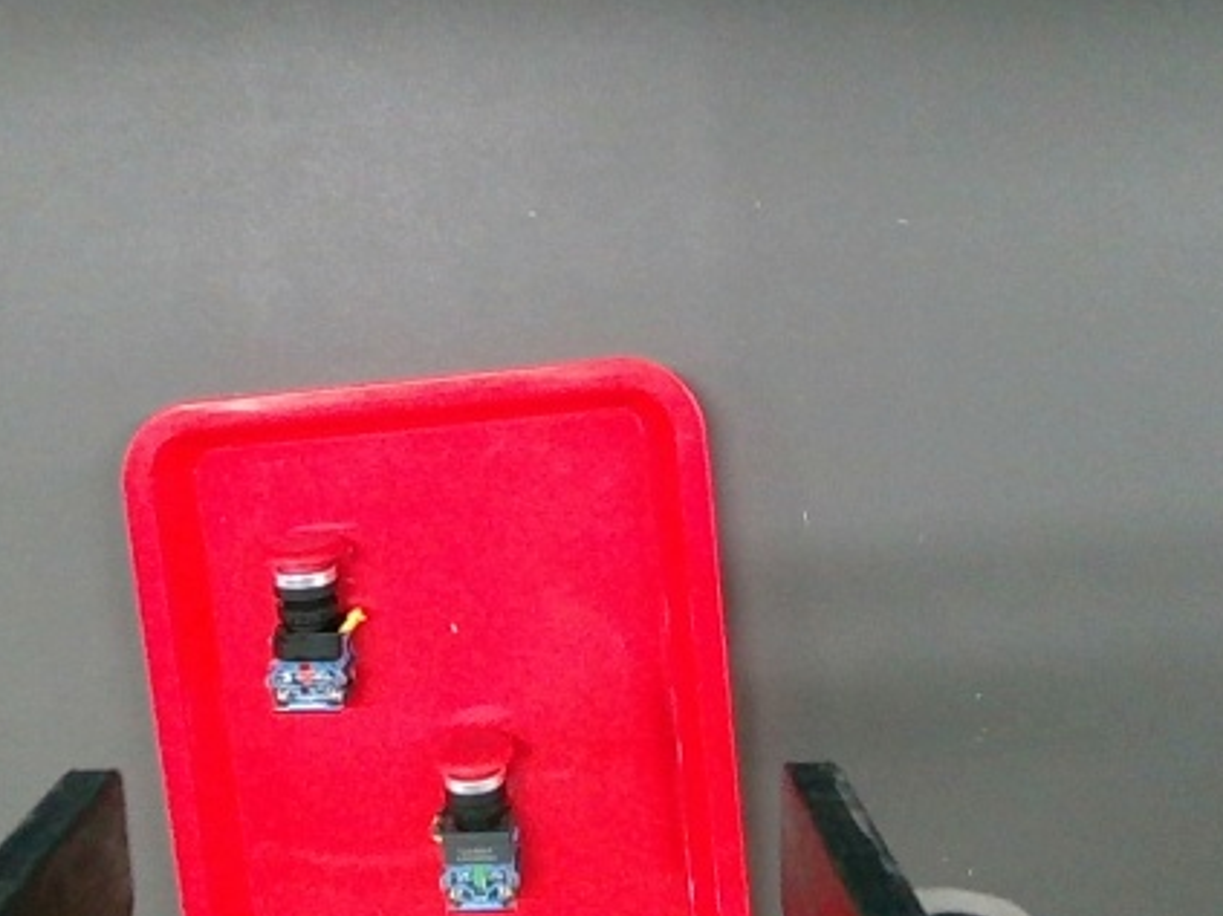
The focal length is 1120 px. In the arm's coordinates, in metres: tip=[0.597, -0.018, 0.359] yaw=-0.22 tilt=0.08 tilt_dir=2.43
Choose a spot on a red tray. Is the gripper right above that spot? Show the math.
Red tray: pixel (524, 512)
Spot straight below the gripper: (563, 509)
Error right in the image ≈ -0.018 m
Error up in the image ≈ -0.001 m
Image right, in the arm's axes = (cos(yaw), sin(yaw)) = (cos(-0.22), sin(-0.22)) = (0.976, -0.218)
Image up, in the arm's axes = (-sin(yaw), cos(yaw)) = (0.218, 0.976)
Move = error right * image right + error up * image up = -0.018 * (0.976, -0.218) + (-0.001) * (0.218, 0.976) = (-0.018, 0.003) m
New position = tip + move = (0.597, -0.018) + (-0.018, 0.003) = (0.579, -0.015) m
Distance to move = sqrt((-0.018)^2 + 0.003^2) = 0.018 m
Lined up (within 0.02 m)? 0.018 < 0.02, so yes
